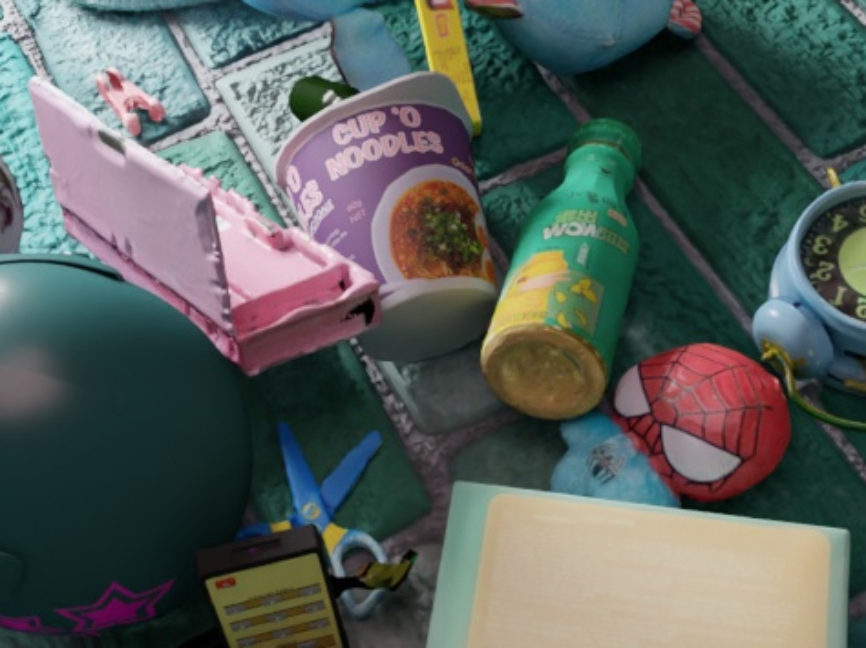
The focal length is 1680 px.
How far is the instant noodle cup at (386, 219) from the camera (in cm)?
95.6
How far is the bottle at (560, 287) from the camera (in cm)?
94.8
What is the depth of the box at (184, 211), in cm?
93.4
